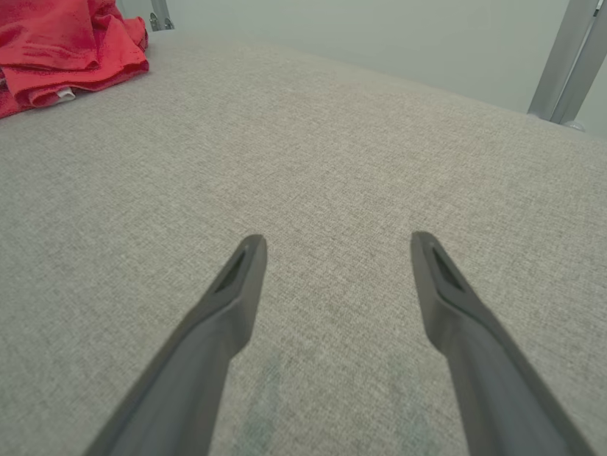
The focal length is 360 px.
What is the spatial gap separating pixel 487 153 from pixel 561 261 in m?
0.100

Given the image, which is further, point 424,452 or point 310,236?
point 310,236

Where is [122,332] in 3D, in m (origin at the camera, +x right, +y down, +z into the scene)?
(-0.077, 0.044, 0.159)

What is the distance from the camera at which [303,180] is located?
0.222 metres

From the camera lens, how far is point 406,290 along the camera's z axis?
0.161 metres

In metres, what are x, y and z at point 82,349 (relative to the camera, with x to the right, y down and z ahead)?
(-0.092, 0.050, 0.156)

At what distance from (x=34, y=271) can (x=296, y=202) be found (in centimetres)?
13.7

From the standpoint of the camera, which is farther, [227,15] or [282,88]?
[227,15]

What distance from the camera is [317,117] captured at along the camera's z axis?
28.1 cm

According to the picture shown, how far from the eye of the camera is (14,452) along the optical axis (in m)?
0.134

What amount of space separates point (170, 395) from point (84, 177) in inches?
8.60

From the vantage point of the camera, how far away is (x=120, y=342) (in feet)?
0.514

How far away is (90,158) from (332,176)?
166 millimetres

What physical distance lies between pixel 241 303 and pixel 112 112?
0.282 m

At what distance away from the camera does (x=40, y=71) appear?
0.310 meters

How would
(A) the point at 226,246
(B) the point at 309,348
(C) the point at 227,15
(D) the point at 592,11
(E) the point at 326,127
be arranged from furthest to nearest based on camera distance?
1. (C) the point at 227,15
2. (D) the point at 592,11
3. (E) the point at 326,127
4. (A) the point at 226,246
5. (B) the point at 309,348

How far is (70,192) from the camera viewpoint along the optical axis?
8.98 inches

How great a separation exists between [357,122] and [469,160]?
0.088 metres

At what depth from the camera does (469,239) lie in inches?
7.13

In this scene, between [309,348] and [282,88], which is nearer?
[309,348]

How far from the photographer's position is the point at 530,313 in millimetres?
150

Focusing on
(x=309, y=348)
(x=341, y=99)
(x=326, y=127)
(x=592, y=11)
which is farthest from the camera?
(x=592, y=11)

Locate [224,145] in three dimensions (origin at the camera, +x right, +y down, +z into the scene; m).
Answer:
(-0.054, -0.058, 0.255)
